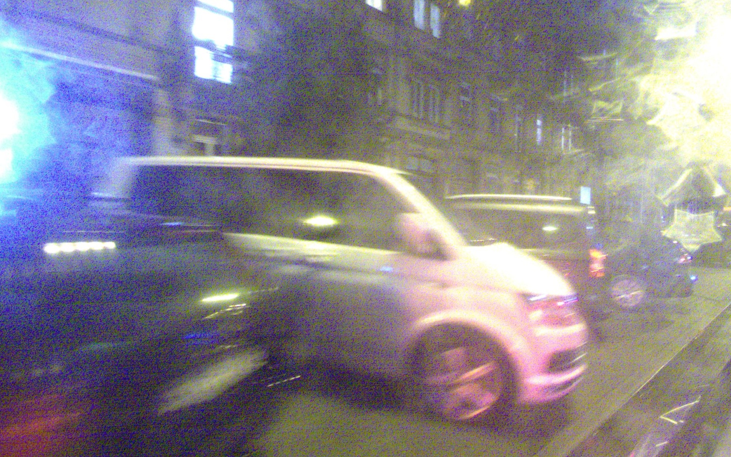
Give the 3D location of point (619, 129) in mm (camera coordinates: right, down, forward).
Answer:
(20526, -7703, 32748)

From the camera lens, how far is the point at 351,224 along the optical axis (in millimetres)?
3568

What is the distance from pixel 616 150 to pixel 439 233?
37938 mm

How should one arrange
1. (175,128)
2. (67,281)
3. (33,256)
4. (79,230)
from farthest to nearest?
(175,128)
(67,281)
(79,230)
(33,256)

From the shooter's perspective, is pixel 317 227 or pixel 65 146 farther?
pixel 65 146

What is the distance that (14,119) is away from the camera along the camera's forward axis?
26.8 feet

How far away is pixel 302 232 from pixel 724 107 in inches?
1338

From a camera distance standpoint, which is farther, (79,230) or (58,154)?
(58,154)

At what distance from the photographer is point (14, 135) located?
8.20 meters

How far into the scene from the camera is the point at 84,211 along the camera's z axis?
1.41m

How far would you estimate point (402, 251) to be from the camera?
3.08 metres

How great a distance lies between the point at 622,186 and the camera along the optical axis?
34686 mm

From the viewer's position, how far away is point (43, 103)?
848 centimetres

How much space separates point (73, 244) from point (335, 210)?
243 cm

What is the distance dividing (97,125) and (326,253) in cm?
917

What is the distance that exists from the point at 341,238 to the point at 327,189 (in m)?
0.50

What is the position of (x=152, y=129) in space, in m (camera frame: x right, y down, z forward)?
(-5.47, -2.45, 10.00)

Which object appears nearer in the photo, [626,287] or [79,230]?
[79,230]

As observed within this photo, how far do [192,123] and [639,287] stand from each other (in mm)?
10723

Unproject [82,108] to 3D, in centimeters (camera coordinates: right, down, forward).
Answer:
(-673, -276, 924)

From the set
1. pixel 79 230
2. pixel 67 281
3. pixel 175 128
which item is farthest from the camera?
pixel 175 128

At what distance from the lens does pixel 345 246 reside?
318 centimetres

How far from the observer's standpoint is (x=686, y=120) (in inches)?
1047
